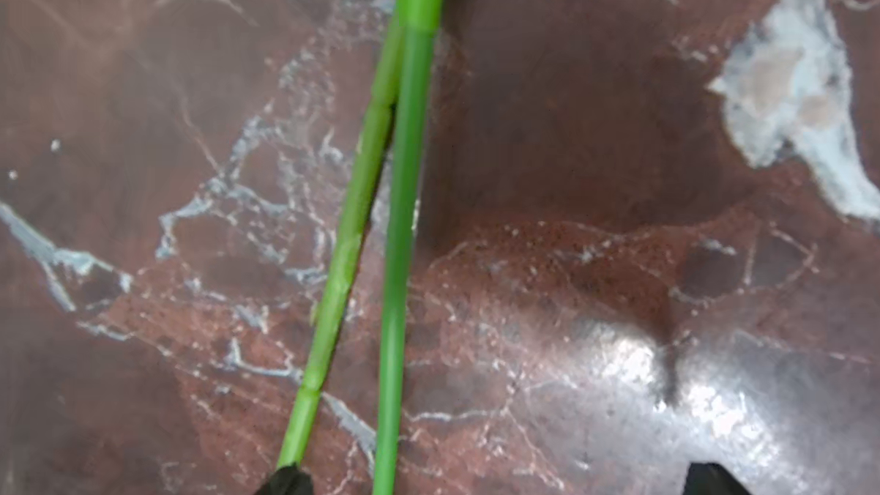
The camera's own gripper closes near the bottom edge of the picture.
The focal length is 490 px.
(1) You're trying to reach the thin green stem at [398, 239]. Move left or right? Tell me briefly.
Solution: Left.
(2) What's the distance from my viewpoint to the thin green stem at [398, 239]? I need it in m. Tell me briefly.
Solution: 0.102 m, roughly.
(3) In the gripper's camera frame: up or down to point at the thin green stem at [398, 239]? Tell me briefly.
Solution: Move up in the image.
